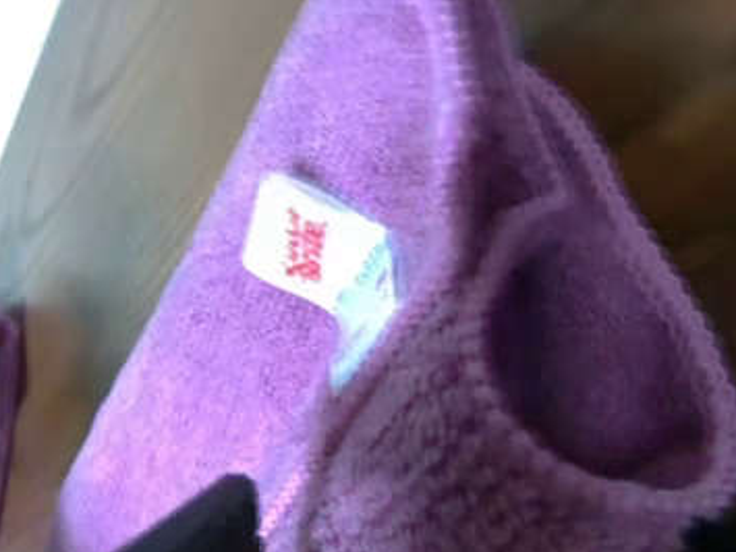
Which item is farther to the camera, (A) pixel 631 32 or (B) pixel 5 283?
(B) pixel 5 283

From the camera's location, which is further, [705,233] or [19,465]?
[19,465]

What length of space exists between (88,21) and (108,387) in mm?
201

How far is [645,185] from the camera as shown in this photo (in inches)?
3.91

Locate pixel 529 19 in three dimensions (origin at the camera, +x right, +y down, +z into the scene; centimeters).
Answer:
(3.0, -4.7, 12.2)

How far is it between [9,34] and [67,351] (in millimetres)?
249

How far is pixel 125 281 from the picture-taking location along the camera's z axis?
0.28 m

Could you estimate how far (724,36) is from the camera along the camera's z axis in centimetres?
9.2

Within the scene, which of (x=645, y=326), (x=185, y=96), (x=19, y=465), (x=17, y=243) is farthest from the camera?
(x=17, y=243)

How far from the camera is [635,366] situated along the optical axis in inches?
3.20

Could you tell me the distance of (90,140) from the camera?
342 mm

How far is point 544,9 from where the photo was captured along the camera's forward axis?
0.392 feet

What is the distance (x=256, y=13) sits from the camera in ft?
0.70

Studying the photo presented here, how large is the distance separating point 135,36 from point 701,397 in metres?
0.29

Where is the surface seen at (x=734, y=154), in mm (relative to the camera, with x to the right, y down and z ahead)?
(51, -17, 89)

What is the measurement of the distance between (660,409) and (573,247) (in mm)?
23

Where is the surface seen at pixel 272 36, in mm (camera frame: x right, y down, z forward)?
(-27, -70, 202)

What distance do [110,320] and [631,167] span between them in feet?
0.79

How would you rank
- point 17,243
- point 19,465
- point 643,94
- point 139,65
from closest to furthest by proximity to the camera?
1. point 643,94
2. point 139,65
3. point 19,465
4. point 17,243

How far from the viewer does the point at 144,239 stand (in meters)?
0.27

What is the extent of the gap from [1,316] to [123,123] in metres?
0.17

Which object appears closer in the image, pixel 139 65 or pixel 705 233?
pixel 705 233

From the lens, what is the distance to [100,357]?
11.54 inches
